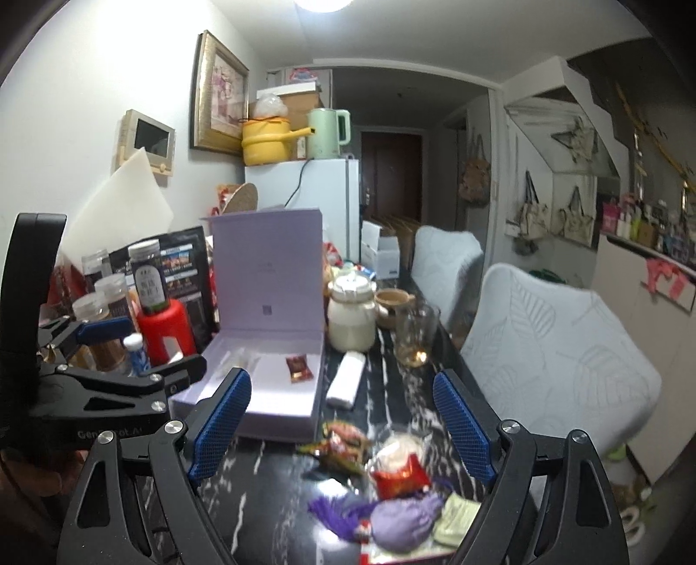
Q: How far back from the lens is the surface at <320, 205>?
A: 44.3 inches
Q: How far does the camera sit from the surface at <465, 360>?
A: 21.6 inches
Q: Depth reading at the surface at <428, 126>?
A: 122.4 inches
Q: Camera distance of the surface at <329, 490>?
A: 10.6 inches
Q: Depth to the surface at <296, 484>, please.
A: 10.8 inches
Q: Checking: how far is the surface at <160, 261> from my camera right now?
A: 14.5 inches
Q: How far off is the surface at <408, 434> from whoever took this picture?
A: 13.4 inches
